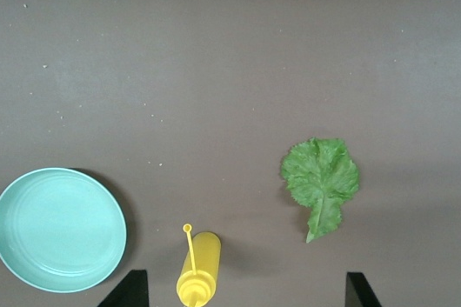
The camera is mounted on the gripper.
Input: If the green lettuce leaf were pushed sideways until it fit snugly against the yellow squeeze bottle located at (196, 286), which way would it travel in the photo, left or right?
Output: Left
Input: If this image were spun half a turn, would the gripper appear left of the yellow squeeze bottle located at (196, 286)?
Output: Yes
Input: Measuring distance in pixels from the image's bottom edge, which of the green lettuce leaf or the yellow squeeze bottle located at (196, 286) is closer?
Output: The yellow squeeze bottle
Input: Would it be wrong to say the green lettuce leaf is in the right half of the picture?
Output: No
